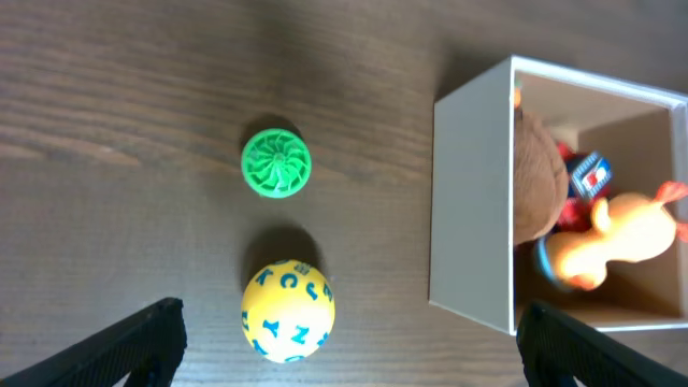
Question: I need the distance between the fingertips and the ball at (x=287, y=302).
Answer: 5.2 inches

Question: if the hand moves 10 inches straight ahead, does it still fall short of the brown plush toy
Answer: no

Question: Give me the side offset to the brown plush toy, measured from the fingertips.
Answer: right: 5.5 inches

